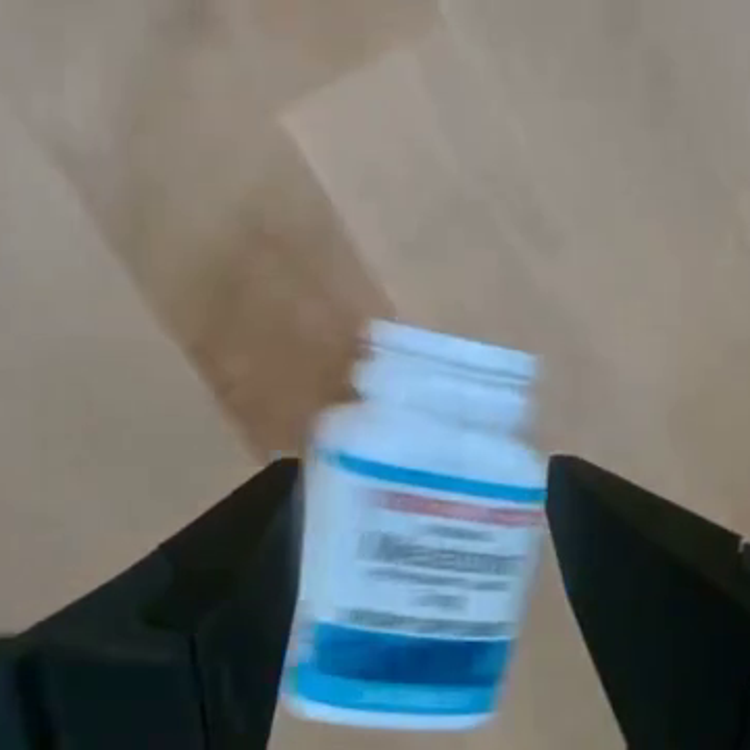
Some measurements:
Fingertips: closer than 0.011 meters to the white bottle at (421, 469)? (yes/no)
No

